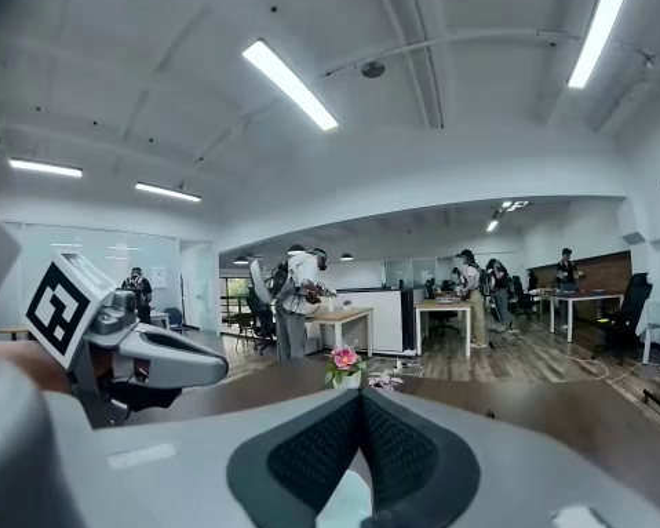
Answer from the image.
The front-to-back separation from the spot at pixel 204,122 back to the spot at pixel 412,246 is 6 feet.
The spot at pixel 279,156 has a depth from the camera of 12 feet.
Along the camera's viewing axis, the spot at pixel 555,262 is 9 feet out.
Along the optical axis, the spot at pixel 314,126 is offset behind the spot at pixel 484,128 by 3 feet.
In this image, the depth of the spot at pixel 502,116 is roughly 6 feet.
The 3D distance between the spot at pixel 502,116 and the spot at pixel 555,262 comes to 11 feet.
